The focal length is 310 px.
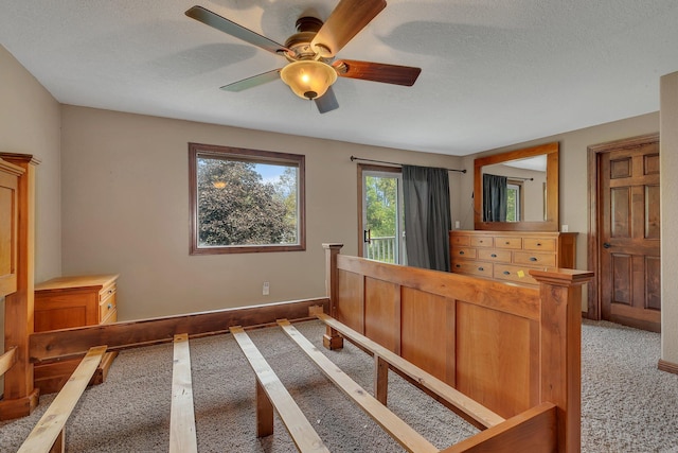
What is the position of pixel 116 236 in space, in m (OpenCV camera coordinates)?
(-2.27, 0.10, 3.17)

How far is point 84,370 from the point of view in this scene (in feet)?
4.91

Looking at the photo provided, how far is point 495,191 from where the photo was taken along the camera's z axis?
16.1 ft

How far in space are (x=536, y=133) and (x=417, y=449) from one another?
420cm

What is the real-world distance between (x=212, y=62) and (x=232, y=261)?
2.19 meters

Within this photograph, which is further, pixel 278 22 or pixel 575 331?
pixel 278 22

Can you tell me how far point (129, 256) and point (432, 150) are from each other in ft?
14.3

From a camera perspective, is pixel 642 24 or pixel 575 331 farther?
pixel 642 24

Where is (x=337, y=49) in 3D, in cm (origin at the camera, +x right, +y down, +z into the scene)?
(-1, -92, 161)

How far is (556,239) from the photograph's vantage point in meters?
3.65

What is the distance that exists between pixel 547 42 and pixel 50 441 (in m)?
3.16

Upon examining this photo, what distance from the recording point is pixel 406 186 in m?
4.86

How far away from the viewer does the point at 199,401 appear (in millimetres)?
2027

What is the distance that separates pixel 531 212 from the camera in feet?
14.3

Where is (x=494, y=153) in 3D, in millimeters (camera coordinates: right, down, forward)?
(2445, -1152, 4891)

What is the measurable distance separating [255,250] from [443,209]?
3.08m

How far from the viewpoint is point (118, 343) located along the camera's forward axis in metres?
1.78

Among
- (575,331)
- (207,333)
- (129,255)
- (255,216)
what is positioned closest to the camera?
(575,331)

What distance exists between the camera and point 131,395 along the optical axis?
83.3 inches

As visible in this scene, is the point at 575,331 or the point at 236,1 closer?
the point at 575,331

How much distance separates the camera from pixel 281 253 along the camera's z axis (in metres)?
3.96

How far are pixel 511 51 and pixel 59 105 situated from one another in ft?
12.9

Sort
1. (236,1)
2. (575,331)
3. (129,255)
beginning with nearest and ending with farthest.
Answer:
(575,331) → (236,1) → (129,255)
